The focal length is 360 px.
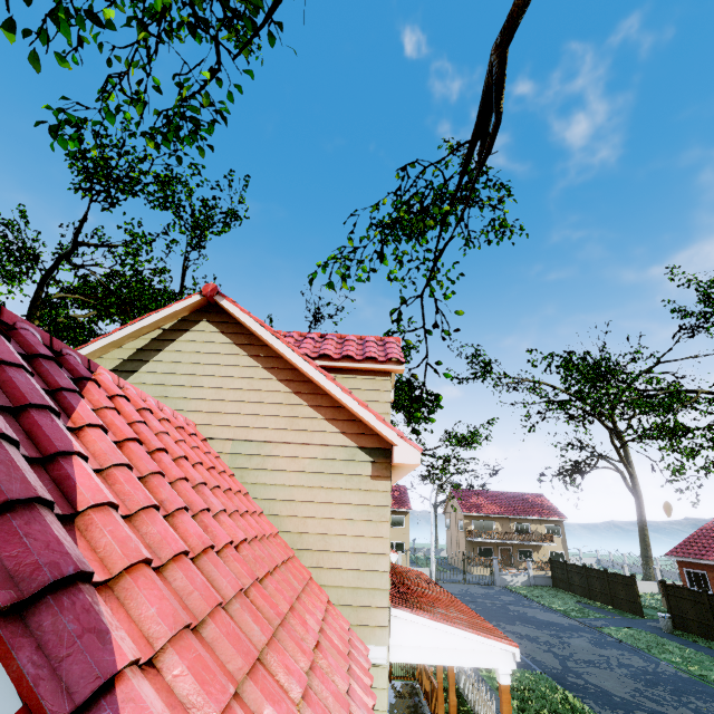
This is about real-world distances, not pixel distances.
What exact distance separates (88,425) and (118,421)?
2.07ft

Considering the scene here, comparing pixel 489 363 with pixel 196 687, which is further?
pixel 489 363

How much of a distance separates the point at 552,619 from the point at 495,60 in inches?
1175

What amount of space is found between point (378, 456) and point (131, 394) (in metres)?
4.14

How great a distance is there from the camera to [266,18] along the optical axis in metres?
5.60

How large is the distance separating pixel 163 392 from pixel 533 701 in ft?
49.0

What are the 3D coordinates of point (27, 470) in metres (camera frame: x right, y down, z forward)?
(-1.66, 0.57, 1.80)

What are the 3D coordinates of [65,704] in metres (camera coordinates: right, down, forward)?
(-1.00, 1.19, 1.22)

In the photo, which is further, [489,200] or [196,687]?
[489,200]

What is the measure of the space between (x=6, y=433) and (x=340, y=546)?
531 cm

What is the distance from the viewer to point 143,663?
65.1 inches

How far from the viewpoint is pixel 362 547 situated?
19.9 feet

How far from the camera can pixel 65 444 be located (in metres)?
2.26

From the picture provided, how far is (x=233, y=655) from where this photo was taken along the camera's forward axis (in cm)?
222

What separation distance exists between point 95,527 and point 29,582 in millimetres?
627

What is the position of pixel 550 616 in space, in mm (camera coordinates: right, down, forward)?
(13080, 17528, 24125)

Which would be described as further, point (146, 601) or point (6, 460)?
point (146, 601)

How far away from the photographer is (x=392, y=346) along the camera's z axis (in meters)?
8.43

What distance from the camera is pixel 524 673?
553 inches

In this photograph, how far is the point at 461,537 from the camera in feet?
155

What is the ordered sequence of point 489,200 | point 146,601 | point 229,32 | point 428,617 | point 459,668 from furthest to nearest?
1. point 489,200
2. point 459,668
3. point 229,32
4. point 428,617
5. point 146,601

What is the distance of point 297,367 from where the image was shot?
7.29 m

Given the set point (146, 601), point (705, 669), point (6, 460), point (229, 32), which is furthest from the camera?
point (705, 669)
